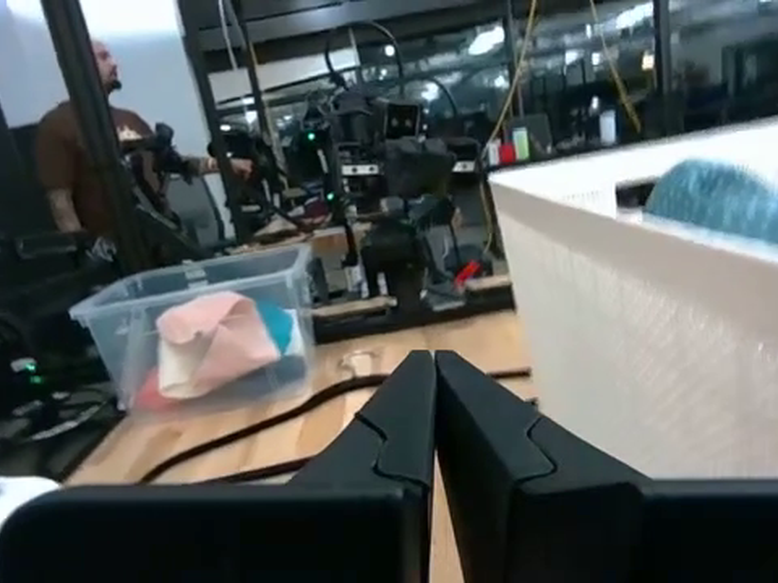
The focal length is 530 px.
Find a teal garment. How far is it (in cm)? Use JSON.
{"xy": [277, 321], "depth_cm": 58.1}
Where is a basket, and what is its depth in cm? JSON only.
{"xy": [722, 345], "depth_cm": 14.7}
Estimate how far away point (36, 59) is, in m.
3.328
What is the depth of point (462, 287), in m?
0.796
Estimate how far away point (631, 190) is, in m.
0.452
